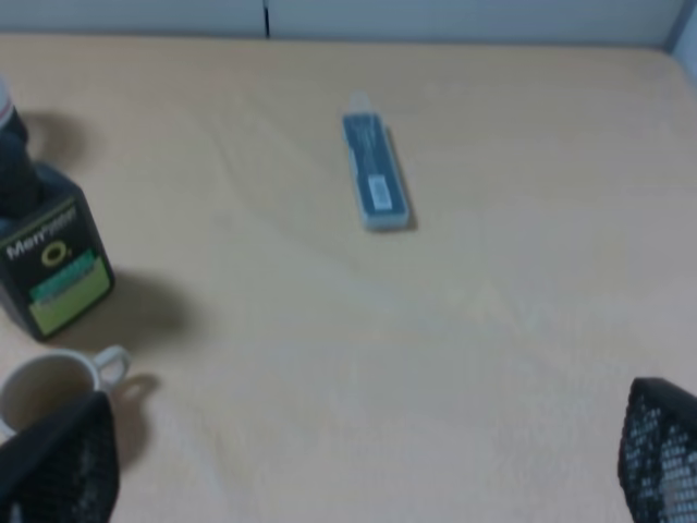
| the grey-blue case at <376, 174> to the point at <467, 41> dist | 24.4cm |
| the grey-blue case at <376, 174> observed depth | 51.4cm |
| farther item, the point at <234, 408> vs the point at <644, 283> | the point at <644, 283> |
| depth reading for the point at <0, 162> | 33.3cm |
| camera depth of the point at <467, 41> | 67.5cm |
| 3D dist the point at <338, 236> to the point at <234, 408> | 15.3cm |
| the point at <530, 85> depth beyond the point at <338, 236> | 13.3cm |
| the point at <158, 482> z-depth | 37.0cm |
